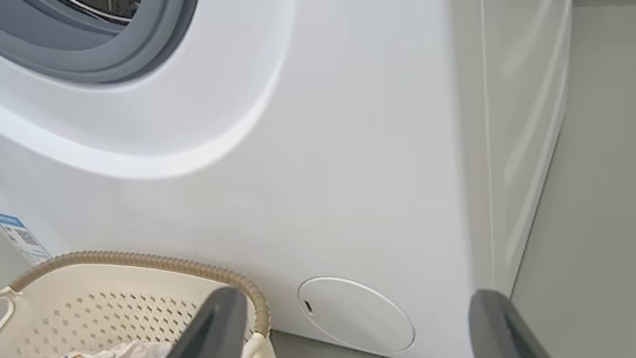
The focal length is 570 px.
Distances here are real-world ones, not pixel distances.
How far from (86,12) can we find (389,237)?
0.313 metres

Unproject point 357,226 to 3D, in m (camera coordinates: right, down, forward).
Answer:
(0.027, 0.033, 0.390)

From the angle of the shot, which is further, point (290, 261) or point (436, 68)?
point (290, 261)

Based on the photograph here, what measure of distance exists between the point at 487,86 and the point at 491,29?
31mm

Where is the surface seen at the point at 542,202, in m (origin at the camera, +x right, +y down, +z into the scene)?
(0.249, 0.026, 0.623)

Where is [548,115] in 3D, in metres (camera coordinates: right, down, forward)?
(0.232, -0.063, 0.571)

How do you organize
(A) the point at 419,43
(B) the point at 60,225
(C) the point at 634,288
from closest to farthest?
(A) the point at 419,43 → (C) the point at 634,288 → (B) the point at 60,225

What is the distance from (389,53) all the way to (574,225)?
39.4 centimetres

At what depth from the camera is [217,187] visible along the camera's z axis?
430mm

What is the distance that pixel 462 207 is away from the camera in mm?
337

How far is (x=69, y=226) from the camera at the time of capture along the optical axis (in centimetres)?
58.5

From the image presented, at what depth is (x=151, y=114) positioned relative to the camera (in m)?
0.434

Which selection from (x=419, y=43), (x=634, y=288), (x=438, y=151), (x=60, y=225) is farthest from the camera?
(x=60, y=225)

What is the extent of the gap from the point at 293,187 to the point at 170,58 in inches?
4.68

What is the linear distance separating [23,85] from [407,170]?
1.108 feet

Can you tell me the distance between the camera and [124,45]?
0.395m

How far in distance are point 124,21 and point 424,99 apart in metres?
0.270

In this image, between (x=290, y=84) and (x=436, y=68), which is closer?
(x=436, y=68)

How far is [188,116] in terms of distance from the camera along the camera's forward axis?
1.367ft

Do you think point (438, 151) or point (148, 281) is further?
point (148, 281)

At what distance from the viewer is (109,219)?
53.6cm

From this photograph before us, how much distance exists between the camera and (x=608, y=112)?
2.328 feet

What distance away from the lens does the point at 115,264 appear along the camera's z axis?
53.6cm
